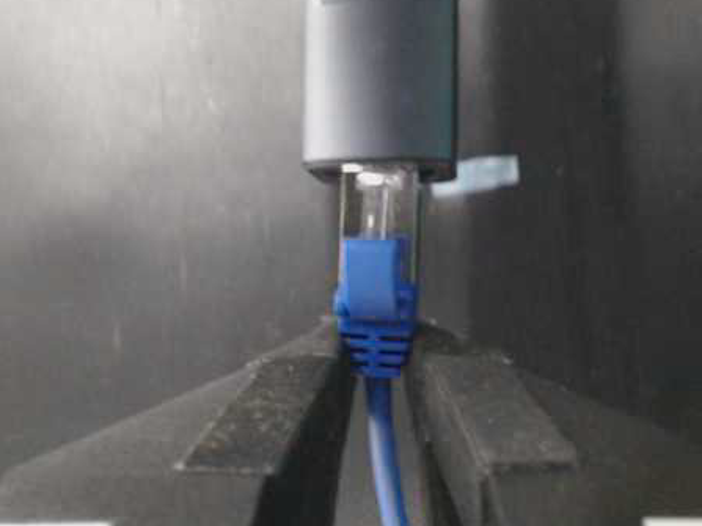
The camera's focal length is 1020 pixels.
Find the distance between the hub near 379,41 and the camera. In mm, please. ~148 millimetres
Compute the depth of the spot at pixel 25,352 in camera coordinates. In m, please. ~0.224 metres
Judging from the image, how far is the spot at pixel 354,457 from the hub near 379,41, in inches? ~3.6 inches
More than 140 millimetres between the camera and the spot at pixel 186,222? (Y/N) Y
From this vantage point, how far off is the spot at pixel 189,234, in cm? ~22.1 centimetres
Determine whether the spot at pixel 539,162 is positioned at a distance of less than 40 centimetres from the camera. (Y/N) Y
